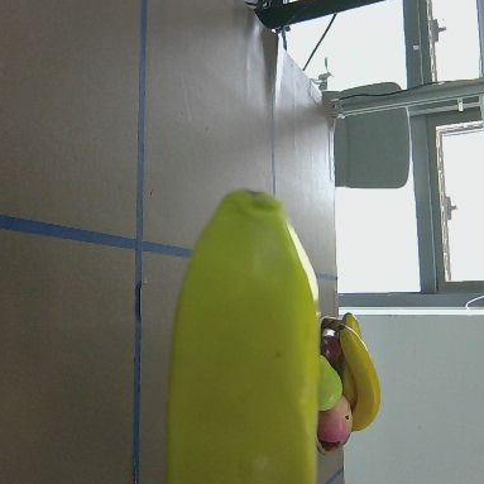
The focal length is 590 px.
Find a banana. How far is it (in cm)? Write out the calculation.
Pixel: (244, 365)
Endpoints: (172, 355), (317, 360)
Apparent size = √((317 − 172)² + (360 − 355)²) = 145 px
True size ≈ 3.3 cm
Distance from the camera = focal length × true size / apparent size = 590 × 3.3 / 145 = 13.4 cm
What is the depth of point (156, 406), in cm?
60.0
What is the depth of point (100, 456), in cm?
51.3
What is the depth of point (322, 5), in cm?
109.2
